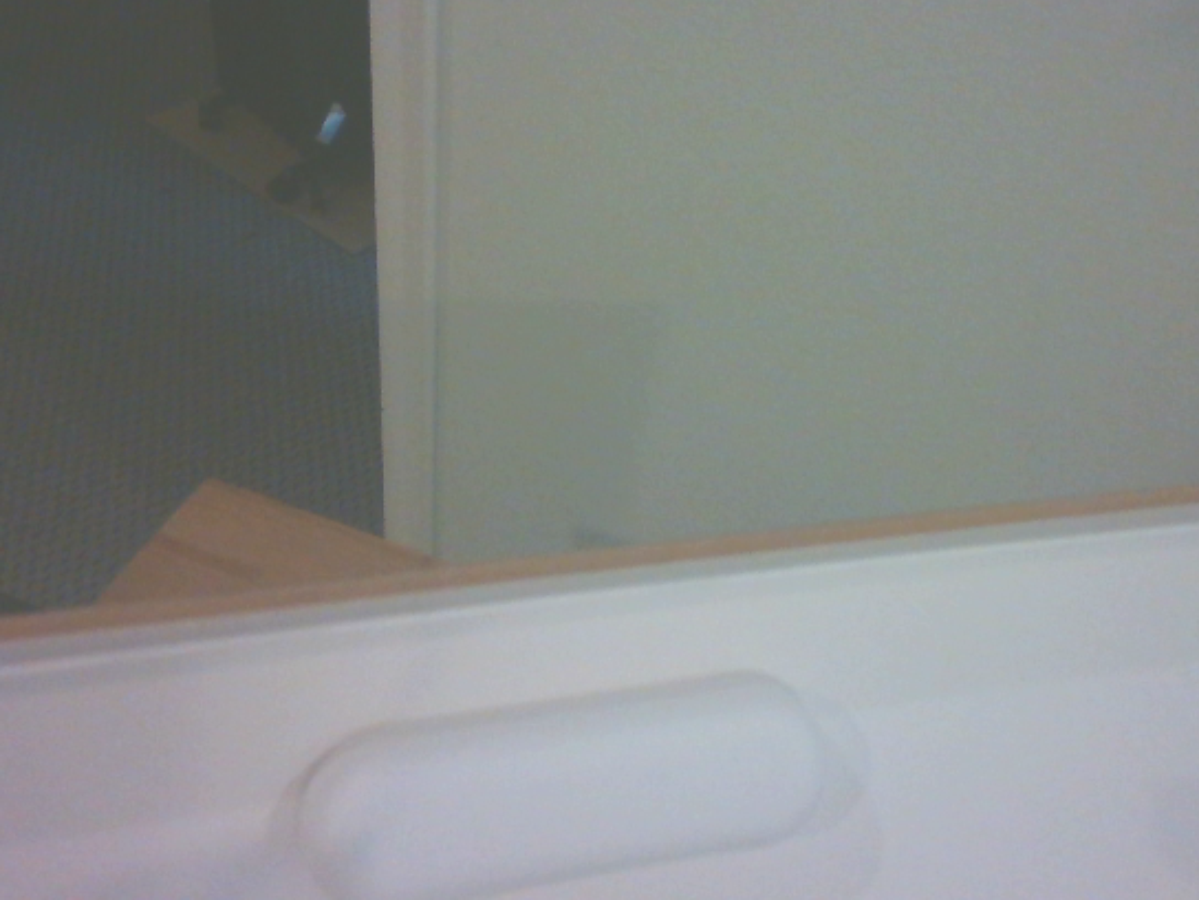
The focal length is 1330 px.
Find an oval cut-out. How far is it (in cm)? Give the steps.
Pixel: (574, 804)
Edge pixels: (299, 832), (836, 752)
Size in the image = √((836 - 299)² + (832 - 752)²) = 543 px
Actual size ≈ 13.3 cm
Depth = focal length · actual size / size in the image = 1330 · 13.3 / 543 = 32.6 cm
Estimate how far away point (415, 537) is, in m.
1.107
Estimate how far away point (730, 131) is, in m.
0.773
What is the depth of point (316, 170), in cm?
222.6
